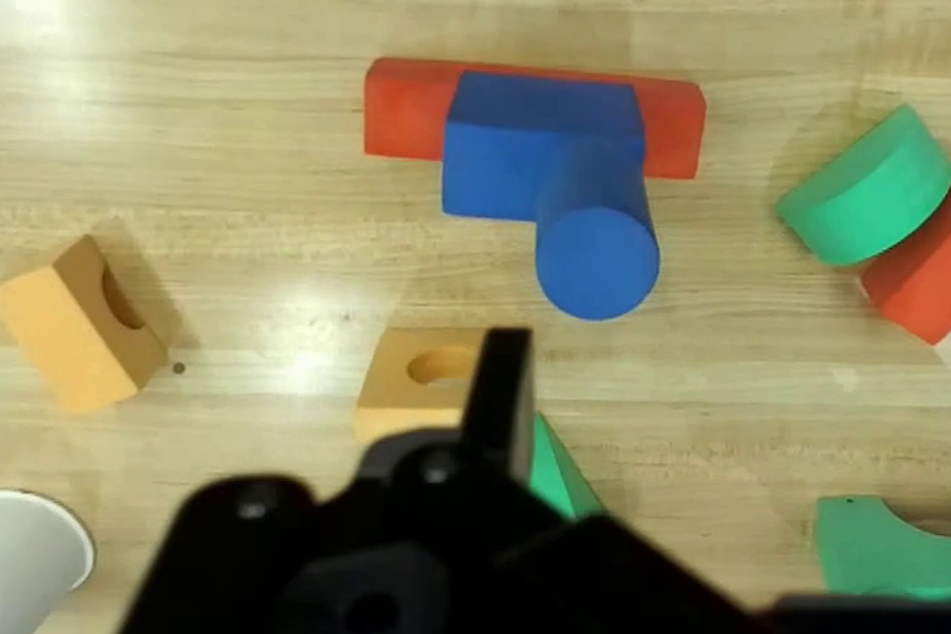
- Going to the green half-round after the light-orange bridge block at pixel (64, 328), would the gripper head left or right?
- Right
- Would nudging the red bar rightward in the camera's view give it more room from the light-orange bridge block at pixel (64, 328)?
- Yes
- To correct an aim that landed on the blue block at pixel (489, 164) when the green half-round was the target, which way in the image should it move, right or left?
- Right
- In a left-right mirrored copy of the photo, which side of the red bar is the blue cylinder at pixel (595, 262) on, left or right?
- Left
